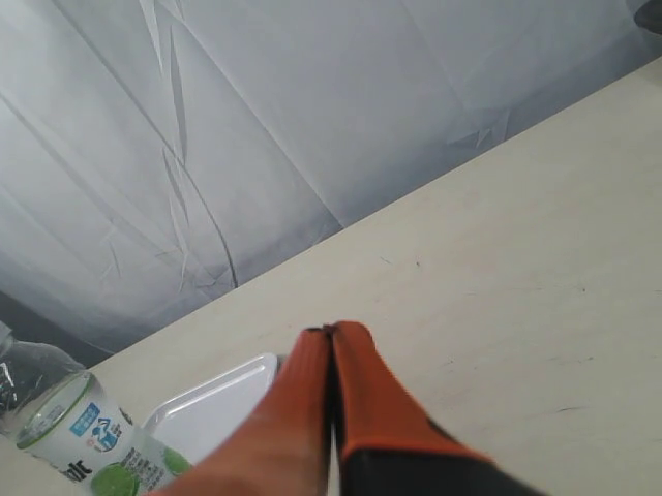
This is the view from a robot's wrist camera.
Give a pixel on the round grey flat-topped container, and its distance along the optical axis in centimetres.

I can't spot any round grey flat-topped container.

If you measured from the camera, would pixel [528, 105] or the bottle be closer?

Going with the bottle.

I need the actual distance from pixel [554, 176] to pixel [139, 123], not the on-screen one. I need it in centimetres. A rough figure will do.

I get 57 cm.

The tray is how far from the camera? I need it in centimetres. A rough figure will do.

55 cm.

